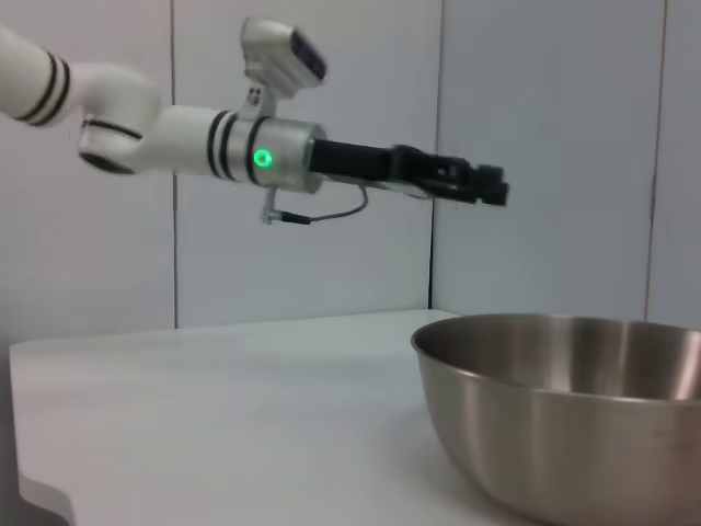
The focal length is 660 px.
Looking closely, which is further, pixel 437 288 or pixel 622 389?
pixel 437 288

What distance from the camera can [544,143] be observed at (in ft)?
2.681

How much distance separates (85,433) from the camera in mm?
498

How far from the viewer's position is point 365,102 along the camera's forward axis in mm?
926

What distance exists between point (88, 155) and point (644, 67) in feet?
1.795

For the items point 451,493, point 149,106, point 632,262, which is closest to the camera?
point 451,493

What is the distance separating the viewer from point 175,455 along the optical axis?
0.464 meters

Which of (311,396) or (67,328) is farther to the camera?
(67,328)

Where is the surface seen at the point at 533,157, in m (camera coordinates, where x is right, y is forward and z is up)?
(0.221, 0.836, 0.135)

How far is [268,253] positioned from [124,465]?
0.469m

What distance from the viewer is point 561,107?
2.597 ft

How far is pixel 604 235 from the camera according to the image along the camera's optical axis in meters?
0.747

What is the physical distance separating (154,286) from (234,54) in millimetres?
303

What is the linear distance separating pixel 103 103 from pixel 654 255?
54.7 cm

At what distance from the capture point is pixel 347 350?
2.501ft

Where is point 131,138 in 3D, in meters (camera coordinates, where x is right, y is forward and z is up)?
(-0.185, 0.546, 0.103)

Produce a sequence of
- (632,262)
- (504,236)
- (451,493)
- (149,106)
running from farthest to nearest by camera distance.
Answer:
(504,236), (632,262), (149,106), (451,493)

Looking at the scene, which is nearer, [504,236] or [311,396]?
[311,396]

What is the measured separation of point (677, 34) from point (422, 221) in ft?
1.455

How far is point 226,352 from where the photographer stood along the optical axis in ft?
2.420

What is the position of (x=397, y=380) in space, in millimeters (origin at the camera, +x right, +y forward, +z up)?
(38, 644, -113)

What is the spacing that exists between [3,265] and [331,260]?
405 mm

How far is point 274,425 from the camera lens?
20.49 inches
